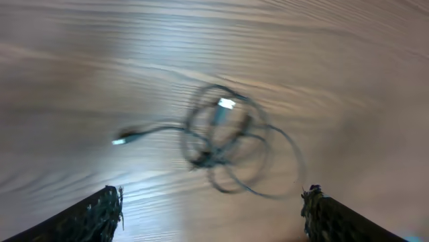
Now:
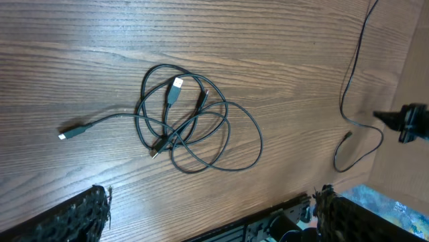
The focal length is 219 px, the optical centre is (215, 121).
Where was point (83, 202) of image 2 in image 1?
on the gripper
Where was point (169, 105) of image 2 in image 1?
[215, 123]
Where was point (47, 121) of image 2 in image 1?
[108, 126]
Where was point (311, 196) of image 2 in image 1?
hidden
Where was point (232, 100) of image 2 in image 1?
[277, 126]
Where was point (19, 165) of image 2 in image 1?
[80, 162]
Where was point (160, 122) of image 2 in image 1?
[205, 138]
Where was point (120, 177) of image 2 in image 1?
[160, 187]
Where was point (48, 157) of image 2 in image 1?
[103, 159]
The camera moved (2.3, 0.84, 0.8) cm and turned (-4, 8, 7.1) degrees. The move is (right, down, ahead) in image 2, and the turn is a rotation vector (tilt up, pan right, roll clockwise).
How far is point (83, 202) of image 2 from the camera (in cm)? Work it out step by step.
Same point in image 1: it moves with the camera, so can't triangulate
Estimated depth ≈ 7.9 cm
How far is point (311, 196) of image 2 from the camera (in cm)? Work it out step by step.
Same point in image 1: hidden, so can't triangulate
Estimated depth ≈ 65.5 cm
